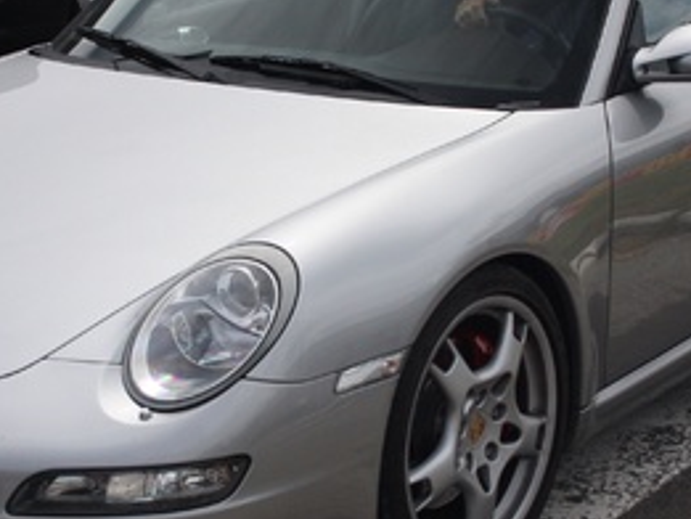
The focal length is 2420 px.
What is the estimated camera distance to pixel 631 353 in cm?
573

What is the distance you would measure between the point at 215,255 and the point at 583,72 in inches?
48.3

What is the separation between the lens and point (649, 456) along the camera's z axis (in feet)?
20.0

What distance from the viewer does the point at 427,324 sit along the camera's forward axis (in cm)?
492

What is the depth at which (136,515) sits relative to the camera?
179 inches

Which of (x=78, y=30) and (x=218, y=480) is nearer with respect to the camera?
(x=218, y=480)

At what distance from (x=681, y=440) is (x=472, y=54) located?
119cm

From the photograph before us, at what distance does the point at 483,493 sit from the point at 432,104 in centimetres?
94

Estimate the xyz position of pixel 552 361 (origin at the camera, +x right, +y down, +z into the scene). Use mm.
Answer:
(458, 226, 5371)

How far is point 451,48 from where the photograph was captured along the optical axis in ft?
19.0

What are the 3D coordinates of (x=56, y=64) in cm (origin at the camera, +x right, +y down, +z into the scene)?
(-73, -49, 616)

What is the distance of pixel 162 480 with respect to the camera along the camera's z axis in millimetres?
4566

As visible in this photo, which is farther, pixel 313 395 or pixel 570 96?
pixel 570 96

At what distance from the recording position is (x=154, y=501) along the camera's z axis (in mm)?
4559

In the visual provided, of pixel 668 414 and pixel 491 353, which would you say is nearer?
pixel 491 353

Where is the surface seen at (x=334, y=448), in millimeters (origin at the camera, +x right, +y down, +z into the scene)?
(-21, 370, 4736)

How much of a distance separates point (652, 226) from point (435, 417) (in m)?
0.90

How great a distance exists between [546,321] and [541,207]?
25 cm

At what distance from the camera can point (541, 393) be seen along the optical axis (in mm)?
5383

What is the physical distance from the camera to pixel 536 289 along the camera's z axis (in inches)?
208

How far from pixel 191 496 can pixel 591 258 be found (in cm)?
130
